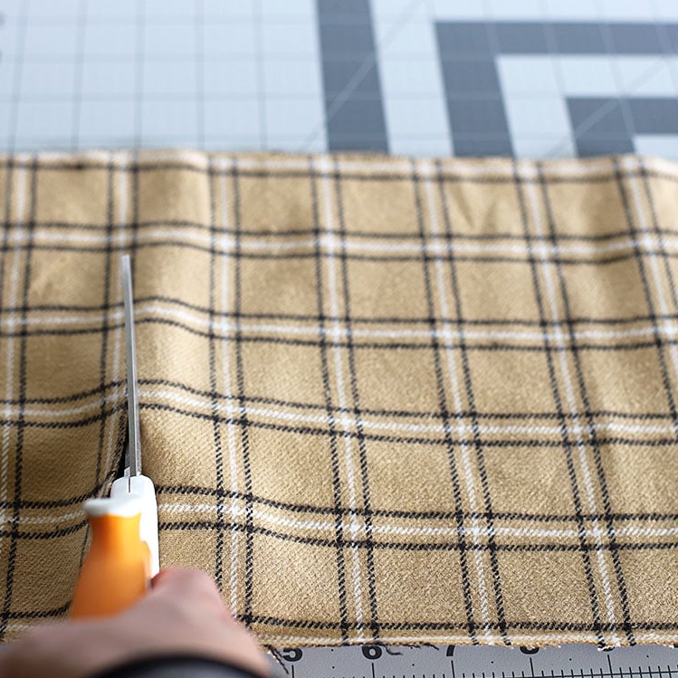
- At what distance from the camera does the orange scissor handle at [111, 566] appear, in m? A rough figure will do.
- 0.38 m
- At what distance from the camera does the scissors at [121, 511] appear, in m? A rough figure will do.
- 0.38 m
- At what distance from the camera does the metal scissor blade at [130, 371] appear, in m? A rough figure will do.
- 0.43 m
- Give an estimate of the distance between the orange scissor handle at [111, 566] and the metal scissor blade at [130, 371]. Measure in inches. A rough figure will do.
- 3 in
